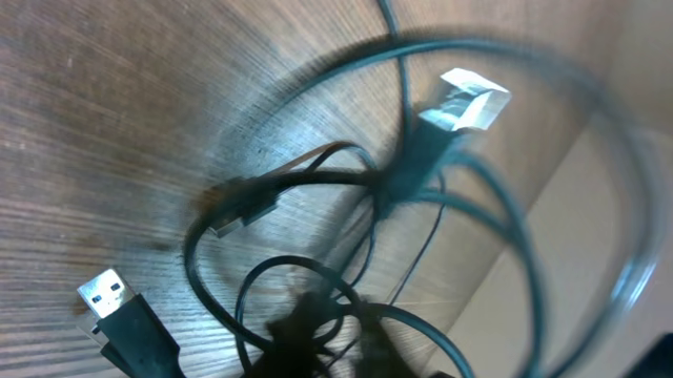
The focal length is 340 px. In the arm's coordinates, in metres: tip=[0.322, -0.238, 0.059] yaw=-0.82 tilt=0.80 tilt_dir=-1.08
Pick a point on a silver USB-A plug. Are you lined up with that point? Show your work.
Silver USB-A plug: at (106, 292)
Spot straight below the gripper: (206, 194)
Offset right in the picture ≈ -0.045 m
Offset up in the picture ≈ -0.017 m
Picture right, in the arm's axes = (cos(yaw), sin(yaw)) = (cos(-0.82), sin(-0.82)) = (0.682, -0.731)
Picture up, in the arm's axes = (-sin(yaw), cos(yaw)) = (0.731, 0.682)
Move = offset right × picture right + offset up × picture up = -0.045 × (0.682, -0.731) + (-0.017) × (0.731, 0.682) = (-0.043, 0.021) m
New position = tip + move = (0.322, -0.238) + (-0.043, 0.021) = (0.279, -0.217) m
Length of the move = √((-0.043)² + 0.021²) = 0.048 m
Lined up (within 0.02 m)? 0.048 ≥ 0.02, so no
